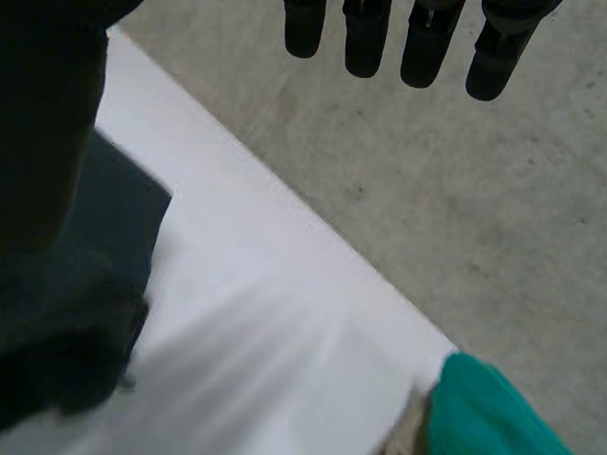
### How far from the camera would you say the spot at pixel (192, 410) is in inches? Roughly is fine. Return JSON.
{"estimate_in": 12}

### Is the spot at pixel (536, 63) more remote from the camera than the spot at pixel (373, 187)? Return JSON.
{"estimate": false}

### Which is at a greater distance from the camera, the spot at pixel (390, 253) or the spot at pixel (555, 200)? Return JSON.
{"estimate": "spot at pixel (390, 253)"}

